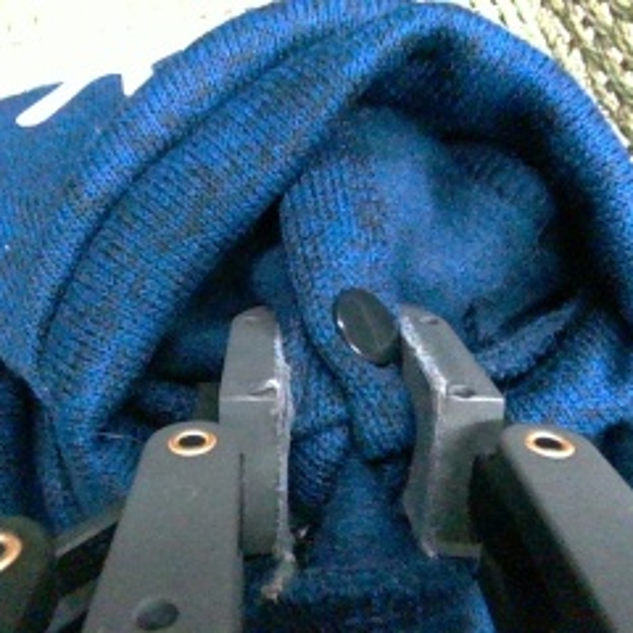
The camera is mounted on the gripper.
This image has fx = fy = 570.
Input: How long is the small dark button? Reply in plain English.
Output: In the real world, the longest dimension of the small dark button is about 13 millimetres.
